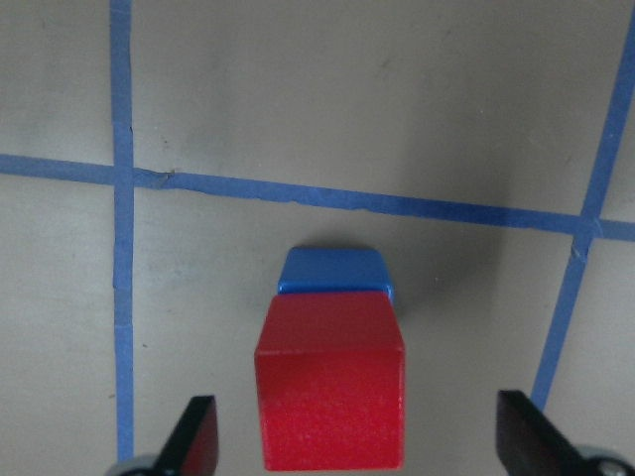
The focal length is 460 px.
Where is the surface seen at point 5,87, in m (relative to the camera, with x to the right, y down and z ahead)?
(-0.151, -0.073, 0.221)

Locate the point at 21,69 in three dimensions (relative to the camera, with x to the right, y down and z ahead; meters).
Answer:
(-0.142, -0.080, 0.218)

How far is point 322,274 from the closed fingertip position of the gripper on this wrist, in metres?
0.062

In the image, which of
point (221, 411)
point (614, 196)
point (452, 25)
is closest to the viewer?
point (452, 25)

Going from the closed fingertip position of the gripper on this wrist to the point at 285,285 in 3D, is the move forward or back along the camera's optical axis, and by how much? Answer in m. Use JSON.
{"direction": "forward", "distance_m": 0.037}

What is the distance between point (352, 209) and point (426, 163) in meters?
0.043

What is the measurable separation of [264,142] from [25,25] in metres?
0.122

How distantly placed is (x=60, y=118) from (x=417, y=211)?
0.182m

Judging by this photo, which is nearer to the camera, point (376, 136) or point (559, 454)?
point (559, 454)

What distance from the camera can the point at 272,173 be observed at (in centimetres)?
23.0

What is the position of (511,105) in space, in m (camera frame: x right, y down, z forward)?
(0.091, -0.063, 0.218)

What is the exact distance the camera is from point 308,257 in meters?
0.228

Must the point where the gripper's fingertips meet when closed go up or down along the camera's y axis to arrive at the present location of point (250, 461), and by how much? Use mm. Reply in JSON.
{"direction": "down", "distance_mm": 77}

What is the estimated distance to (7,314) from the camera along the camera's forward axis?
10.02 inches

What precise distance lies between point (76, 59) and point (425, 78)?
164 millimetres

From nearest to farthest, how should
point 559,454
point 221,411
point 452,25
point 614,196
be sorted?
point 559,454
point 452,25
point 614,196
point 221,411

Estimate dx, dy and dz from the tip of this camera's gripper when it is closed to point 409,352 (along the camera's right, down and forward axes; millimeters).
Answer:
(38, 6, 95)

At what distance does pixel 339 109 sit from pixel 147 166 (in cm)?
9.9

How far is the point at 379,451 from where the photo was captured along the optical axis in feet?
0.526

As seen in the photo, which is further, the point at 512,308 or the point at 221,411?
the point at 221,411

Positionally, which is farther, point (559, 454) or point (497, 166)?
point (497, 166)

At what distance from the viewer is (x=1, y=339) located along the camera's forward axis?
0.259 metres

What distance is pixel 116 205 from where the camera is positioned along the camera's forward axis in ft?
0.774

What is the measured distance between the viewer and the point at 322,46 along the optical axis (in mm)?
213

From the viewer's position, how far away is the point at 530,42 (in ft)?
0.690

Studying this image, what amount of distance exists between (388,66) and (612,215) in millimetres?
136

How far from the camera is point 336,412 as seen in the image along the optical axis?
15.7cm
